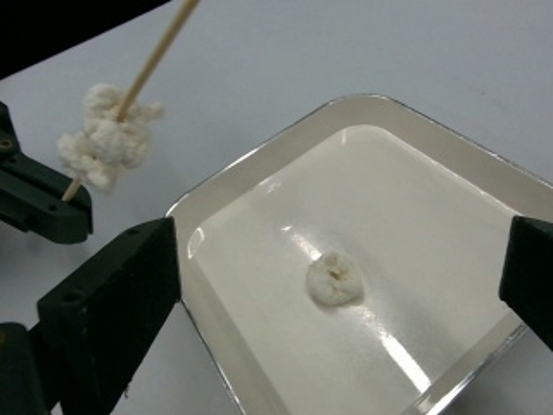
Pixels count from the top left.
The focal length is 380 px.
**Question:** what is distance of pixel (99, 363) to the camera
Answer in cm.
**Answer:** 6.2cm

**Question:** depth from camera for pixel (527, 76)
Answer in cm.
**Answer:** 21.7cm

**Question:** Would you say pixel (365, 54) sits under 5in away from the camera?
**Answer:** no

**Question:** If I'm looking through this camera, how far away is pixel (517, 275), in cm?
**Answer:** 8.6cm

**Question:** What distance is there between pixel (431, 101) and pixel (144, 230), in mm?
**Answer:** 202mm

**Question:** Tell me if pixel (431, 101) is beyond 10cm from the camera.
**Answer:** yes

